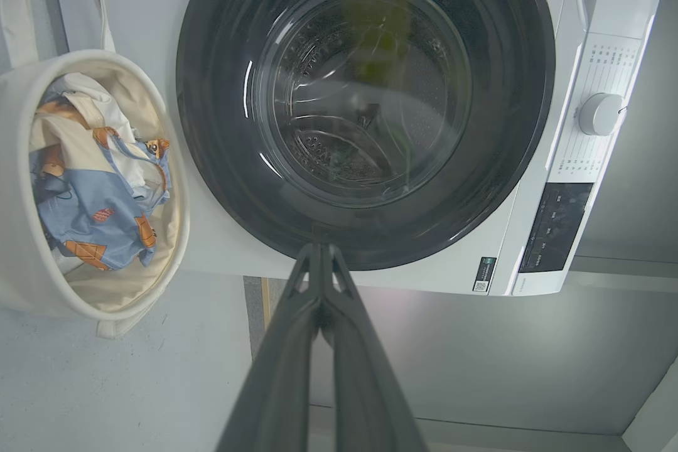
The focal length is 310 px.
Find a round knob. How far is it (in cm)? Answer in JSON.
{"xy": [602, 113], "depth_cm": 39.9}
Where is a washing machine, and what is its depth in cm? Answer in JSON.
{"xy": [398, 124], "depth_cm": 46.1}
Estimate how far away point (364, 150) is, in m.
0.486
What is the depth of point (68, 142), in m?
0.295
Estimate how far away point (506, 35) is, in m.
0.365
